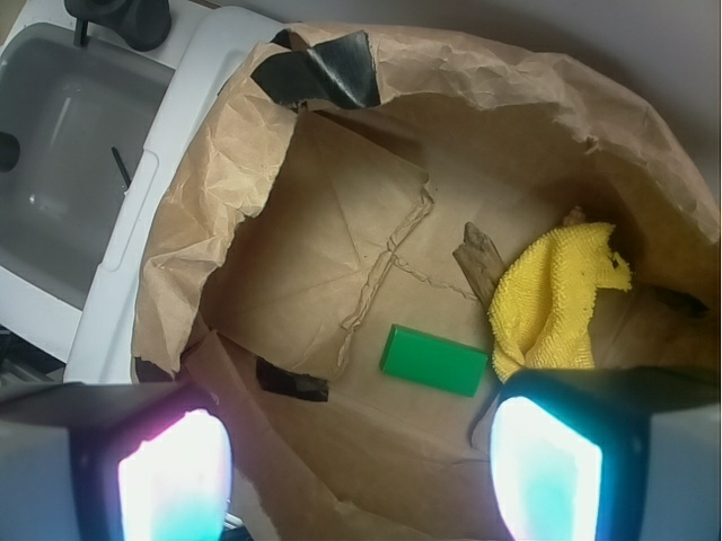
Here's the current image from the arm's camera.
Query: Roughly how far is the open brown paper bag at column 337, row 225 from the spot at column 253, row 354 in the actual scene? (Unit: m) No need to be exact.
Result: About 0.10 m, straight-line.
Query: Locate a flat green block and estimate the distance from the camera (m).
Result: column 434, row 361, 0.23 m
Query: Would you say the fuzzy yellow towel sits under 0.1 m away from the camera?
Result: nope
Query: What distance is there between the spot at column 357, row 366 and the spot at column 152, row 322? (Unit: m) No need to be exact.
Result: Close to 0.15 m.
Query: For the spot at column 566, row 192 and the spot at column 547, row 69, which is farther from the camera?
Result: That's the spot at column 566, row 192.
